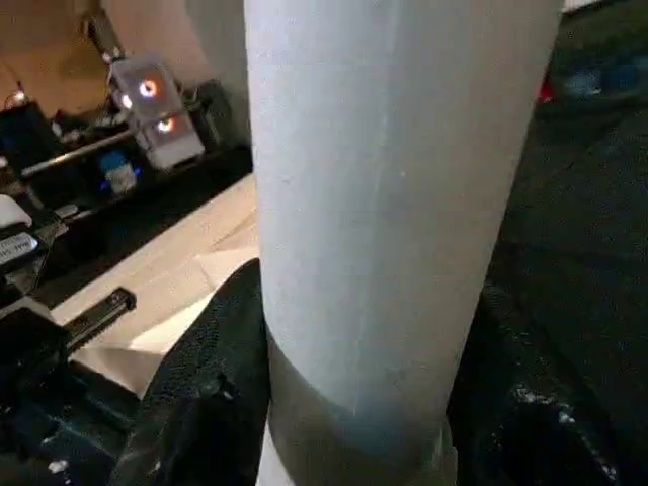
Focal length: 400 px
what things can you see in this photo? a large pale cylinder, gripper fingers, a light wooden surface, and a cluttered background with a white box that has glowing round lights.
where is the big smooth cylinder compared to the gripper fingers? the cylinder is between the two gripper fingers.
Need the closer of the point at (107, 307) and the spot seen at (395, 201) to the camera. spot seen at (395, 201)
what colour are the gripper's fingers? black
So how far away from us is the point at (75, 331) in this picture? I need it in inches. 8
